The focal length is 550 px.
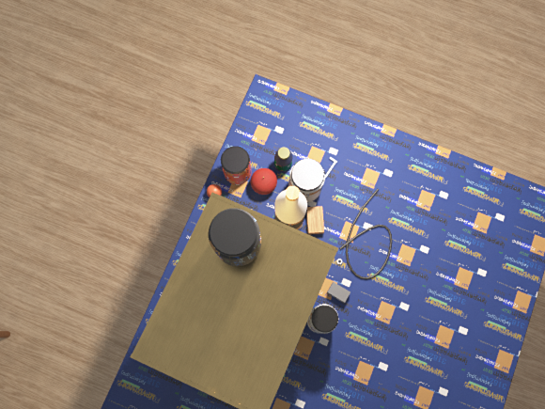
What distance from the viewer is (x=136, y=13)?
103.11 inches

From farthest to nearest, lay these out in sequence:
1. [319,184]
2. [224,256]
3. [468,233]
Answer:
[468,233], [319,184], [224,256]

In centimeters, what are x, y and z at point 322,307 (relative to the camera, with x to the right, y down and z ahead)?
(11.6, 23.9, 125.8)

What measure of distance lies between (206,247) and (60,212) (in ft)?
5.345

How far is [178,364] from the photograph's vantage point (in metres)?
0.934

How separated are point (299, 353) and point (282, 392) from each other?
0.104 metres

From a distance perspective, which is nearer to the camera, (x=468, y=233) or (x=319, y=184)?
(x=319, y=184)

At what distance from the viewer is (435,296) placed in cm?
140.9

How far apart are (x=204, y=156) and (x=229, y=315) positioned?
1574mm

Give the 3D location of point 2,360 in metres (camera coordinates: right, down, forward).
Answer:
(-1.100, 0.636, 2.258)

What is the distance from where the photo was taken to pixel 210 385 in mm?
926

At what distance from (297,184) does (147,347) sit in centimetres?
57.6

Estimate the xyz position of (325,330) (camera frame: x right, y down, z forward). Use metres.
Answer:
(0.122, 0.289, 1.246)

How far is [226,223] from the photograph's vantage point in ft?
2.846

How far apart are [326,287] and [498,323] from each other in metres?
0.454

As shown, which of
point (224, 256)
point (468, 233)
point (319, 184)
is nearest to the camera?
point (224, 256)

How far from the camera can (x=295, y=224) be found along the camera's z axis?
51.79 inches

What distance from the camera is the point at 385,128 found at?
1516mm

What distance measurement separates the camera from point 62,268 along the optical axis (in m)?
2.343

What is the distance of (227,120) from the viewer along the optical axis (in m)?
2.494

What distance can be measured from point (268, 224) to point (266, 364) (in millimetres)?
244
